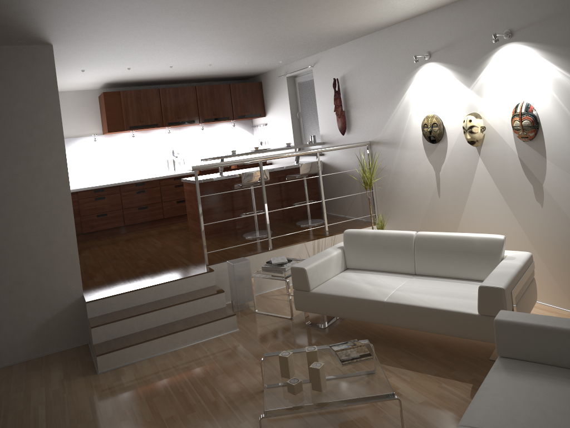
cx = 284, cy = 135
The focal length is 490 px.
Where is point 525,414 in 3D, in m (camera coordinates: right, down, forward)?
(1.06, 1.22, 2.14)

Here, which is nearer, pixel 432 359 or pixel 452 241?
pixel 432 359

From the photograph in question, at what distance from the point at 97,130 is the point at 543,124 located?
21.7 feet

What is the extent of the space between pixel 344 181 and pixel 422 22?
99.6 inches

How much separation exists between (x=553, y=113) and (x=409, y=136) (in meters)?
1.74

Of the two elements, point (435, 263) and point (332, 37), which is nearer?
point (435, 263)

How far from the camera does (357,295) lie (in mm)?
3905

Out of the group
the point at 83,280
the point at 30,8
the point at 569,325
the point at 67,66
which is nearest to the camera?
the point at 569,325

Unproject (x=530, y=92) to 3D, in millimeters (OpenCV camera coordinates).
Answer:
(2077, -365, 4130)

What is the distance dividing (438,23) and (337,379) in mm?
3521

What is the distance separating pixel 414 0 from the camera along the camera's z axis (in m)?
4.45

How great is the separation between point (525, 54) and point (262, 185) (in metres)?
2.93

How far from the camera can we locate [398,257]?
14.1ft

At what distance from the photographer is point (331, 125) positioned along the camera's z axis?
22.7ft

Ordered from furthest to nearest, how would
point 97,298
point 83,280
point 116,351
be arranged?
point 83,280 → point 97,298 → point 116,351

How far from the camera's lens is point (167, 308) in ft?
14.5

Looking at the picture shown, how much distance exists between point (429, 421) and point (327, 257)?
69.5 inches

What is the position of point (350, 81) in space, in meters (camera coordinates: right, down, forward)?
(0.86, -0.72, 6.38)

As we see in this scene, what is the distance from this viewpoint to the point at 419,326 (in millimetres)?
3556

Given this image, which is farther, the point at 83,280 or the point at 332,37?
the point at 332,37

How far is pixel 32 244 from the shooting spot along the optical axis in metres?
4.39

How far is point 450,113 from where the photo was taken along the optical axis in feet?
16.2

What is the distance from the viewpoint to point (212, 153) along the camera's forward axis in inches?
353
